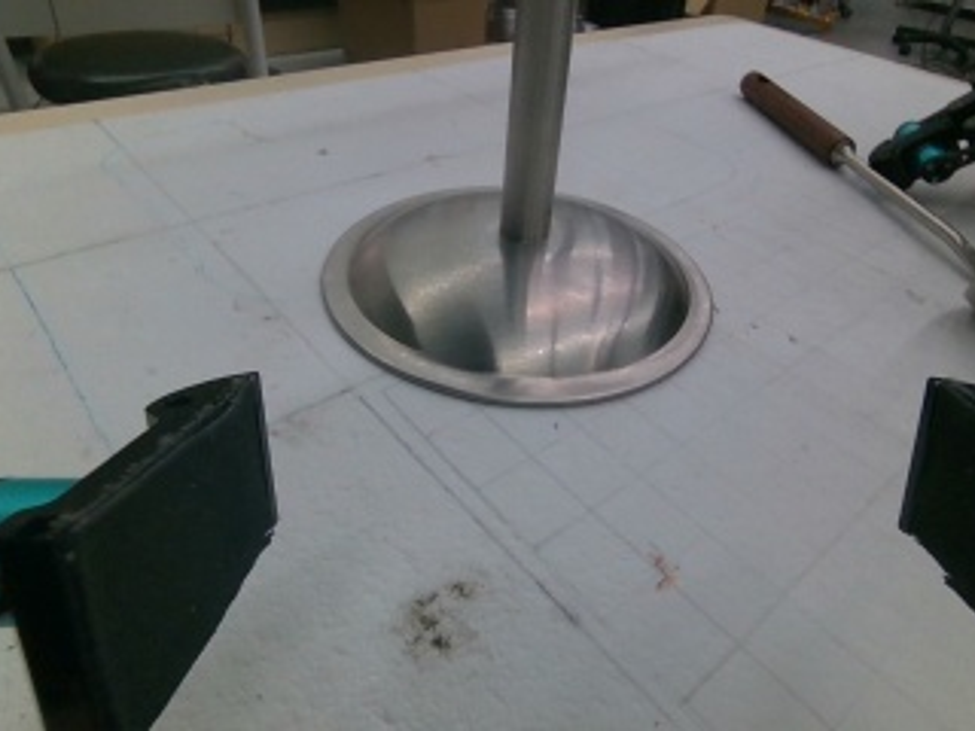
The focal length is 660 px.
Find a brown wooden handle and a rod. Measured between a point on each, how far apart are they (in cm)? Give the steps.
Brown wooden handle: pixel (802, 123), depth ≈ 41.4 cm
Rod: pixel (540, 123), depth ≈ 22.8 cm
Offset in the image plane ≈ 18.3 cm
Depth offset = 41.4 - 22.8 = 18.6 cm
Straight-line distance = √(offset in the image plane² + depth offset²) = √(18.3² + 18.6²) = 26.1 cm
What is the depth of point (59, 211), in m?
0.27
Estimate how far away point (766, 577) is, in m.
0.16
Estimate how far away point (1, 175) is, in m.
0.29
